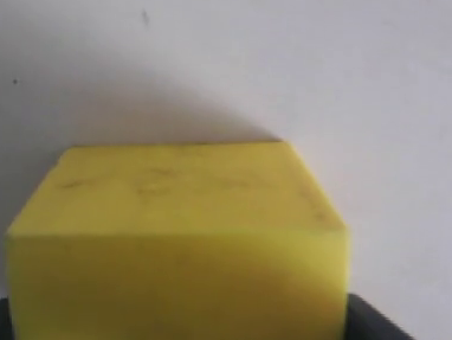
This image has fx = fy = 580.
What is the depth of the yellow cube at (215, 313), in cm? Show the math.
Physical size ≈ 5.4 cm
Edges: (12, 313), (344, 313)
Apparent size = 344 - 12 = 332 px
Depth = focal length * physical size / apparent size = 580 * 5.4 / 332 = 9.4 cm
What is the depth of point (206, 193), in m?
0.111
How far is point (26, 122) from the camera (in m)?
0.157
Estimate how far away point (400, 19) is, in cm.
14.7
